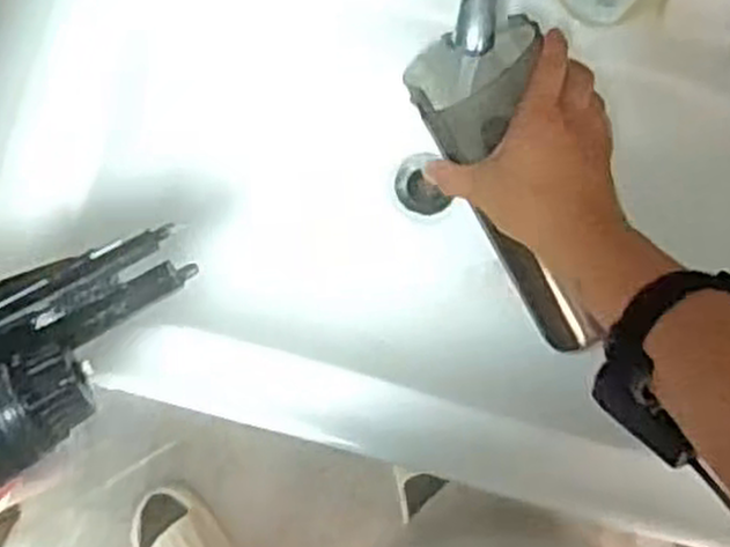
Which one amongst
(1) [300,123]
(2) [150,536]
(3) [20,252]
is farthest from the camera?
(2) [150,536]

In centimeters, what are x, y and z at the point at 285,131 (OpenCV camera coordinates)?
(-7.5, -13.6, 85.3)

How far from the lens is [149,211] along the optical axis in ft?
2.661

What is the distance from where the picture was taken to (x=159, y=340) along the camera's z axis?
737 millimetres

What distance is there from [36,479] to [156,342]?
93.8 centimetres

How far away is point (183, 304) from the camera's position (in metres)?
0.831

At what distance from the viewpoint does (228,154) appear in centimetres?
83.9

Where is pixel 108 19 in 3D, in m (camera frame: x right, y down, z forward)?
(-0.224, -0.222, 0.779)

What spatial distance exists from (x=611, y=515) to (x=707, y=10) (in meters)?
0.415

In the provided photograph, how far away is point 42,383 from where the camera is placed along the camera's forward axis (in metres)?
0.506

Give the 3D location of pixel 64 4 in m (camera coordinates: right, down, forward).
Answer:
(-0.258, -0.231, 0.763)

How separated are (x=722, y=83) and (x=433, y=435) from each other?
379mm

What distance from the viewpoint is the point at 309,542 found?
1.487m

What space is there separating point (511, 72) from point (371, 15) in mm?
245

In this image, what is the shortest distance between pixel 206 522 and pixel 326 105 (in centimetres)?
85.8

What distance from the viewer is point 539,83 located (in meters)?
0.621

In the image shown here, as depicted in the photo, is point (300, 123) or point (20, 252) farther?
point (300, 123)

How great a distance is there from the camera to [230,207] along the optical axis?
0.848m

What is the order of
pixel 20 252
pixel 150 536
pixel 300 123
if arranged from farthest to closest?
pixel 150 536 → pixel 300 123 → pixel 20 252

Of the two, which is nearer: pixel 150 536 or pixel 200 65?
pixel 200 65

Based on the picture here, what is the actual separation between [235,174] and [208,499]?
802 millimetres

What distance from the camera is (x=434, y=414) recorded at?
0.767m
